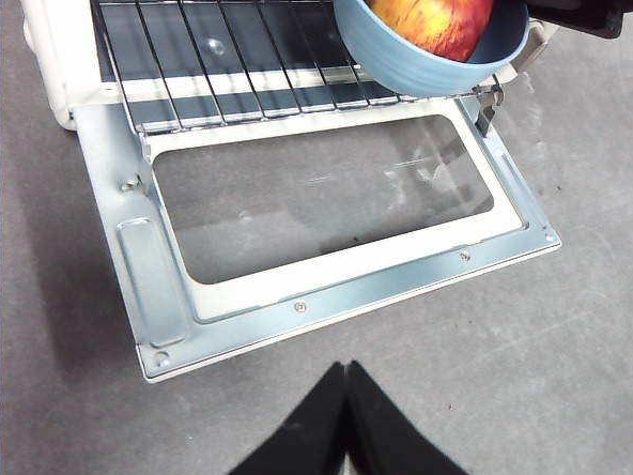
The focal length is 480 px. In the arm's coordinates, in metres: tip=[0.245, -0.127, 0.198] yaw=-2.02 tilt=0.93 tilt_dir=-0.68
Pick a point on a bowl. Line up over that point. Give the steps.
Bowl: pixel (425, 65)
Spot straight below the gripper: (256, 469)
Gap right in the picture ≈ 0.056 m
Gap up in the picture ≈ 0.188 m
Picture right, in the arm's axes = (cos(yaw), sin(yaw)) = (cos(-2.02), sin(-2.02)) = (-0.434, -0.901)
Picture up, in the arm's axes = (-sin(yaw), cos(yaw)) = (0.901, -0.434)
Move = gap right · picture right + gap up · picture up = 0.056 · (-0.434, -0.901) + 0.188 · (0.901, -0.434) = (0.145, -0.132) m
Target = tip + move = (0.245, -0.127) + (0.145, -0.132) = (0.390, -0.259) m
Length of the move = √(0.145² + (-0.132)²) = 0.196 m
Lined up to begin with (within 0.02 m)? 0.196 ≥ 0.02, so no
